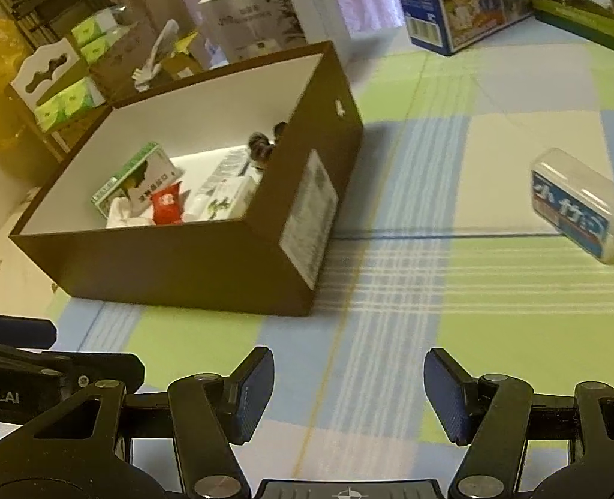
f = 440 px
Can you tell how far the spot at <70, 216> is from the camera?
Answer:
About 516 millimetres.
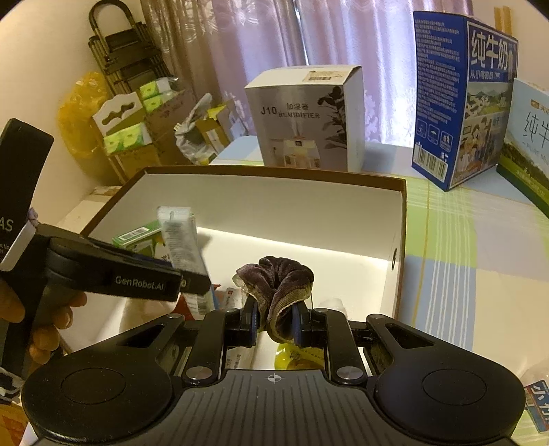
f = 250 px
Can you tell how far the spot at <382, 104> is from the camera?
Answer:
About 1137 millimetres.
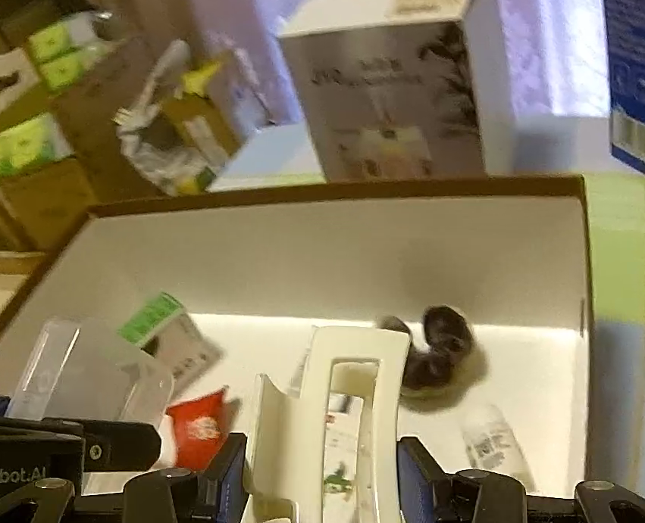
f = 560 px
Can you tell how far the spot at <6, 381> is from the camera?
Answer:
About 326 millimetres.
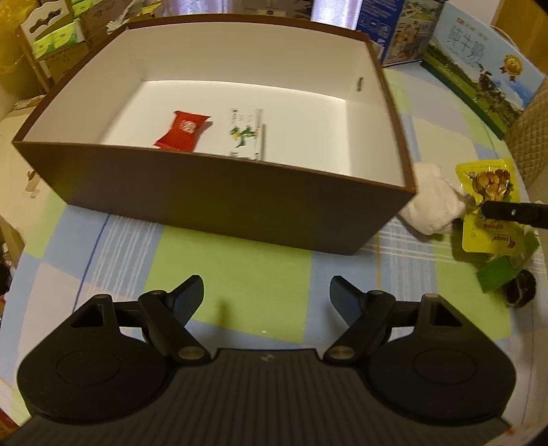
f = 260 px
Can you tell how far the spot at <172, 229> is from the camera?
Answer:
About 241 millimetres.
